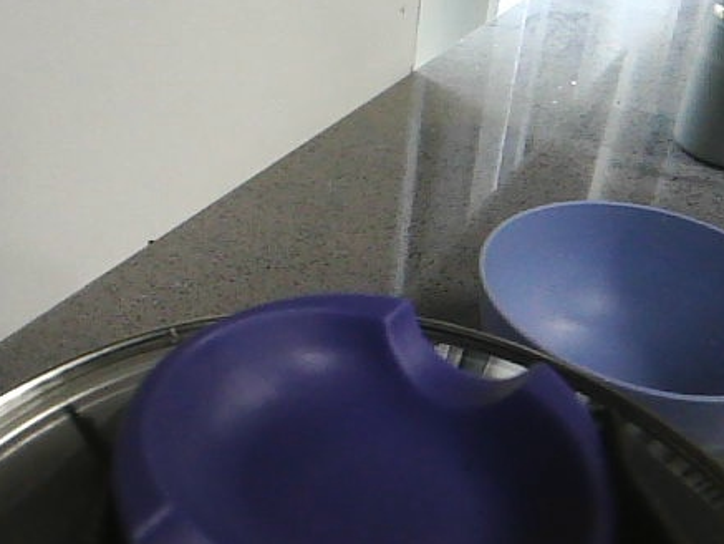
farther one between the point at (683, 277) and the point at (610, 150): the point at (610, 150)
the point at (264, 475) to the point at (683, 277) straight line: 36.8 cm
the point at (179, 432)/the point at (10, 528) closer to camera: the point at (10, 528)
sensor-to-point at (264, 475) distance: 10.6 cm
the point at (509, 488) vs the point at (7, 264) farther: the point at (7, 264)
